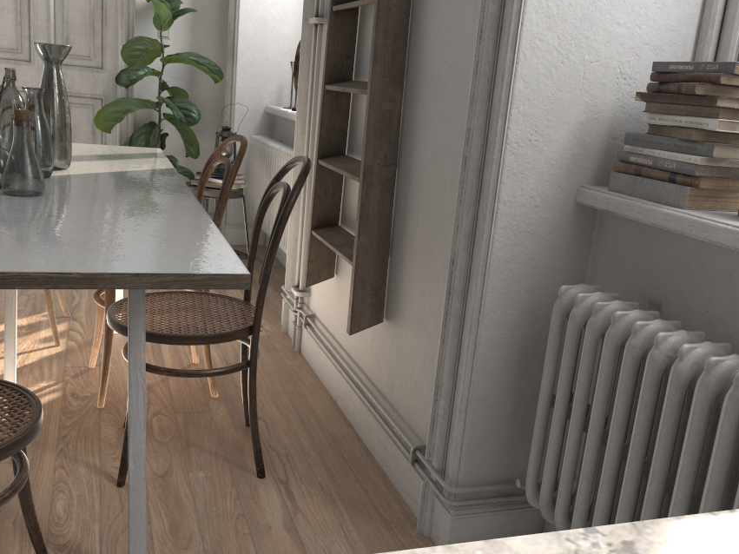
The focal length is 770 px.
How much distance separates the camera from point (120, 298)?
3.23 m

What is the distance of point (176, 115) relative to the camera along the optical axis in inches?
184

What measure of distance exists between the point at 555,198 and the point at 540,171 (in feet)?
0.25

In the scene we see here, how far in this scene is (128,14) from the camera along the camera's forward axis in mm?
5044

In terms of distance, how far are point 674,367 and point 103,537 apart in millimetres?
1392

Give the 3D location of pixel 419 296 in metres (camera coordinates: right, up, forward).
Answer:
(0.14, -0.05, 2.14)

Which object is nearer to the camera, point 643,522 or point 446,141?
point 643,522

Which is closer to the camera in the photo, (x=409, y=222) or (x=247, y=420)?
(x=409, y=222)

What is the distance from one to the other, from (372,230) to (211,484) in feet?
2.85

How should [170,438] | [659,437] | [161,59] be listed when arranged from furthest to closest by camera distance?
[161,59]
[170,438]
[659,437]

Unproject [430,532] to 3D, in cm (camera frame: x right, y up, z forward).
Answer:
(16, -67, 201)

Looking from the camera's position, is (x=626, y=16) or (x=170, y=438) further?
(x=170, y=438)

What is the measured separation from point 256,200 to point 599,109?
329cm

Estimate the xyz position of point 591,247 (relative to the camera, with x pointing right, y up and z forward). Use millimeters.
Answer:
(533, 70, 1843)

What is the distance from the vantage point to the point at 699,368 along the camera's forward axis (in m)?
1.31

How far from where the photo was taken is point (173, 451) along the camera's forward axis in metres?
2.34

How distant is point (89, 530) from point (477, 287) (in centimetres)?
113

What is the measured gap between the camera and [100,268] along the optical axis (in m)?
1.34

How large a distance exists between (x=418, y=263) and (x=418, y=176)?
243 millimetres

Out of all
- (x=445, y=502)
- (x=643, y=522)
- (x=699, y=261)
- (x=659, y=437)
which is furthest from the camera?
(x=445, y=502)

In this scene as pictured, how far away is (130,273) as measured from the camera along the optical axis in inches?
52.5

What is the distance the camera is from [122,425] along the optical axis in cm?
248

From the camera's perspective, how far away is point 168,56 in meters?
4.85
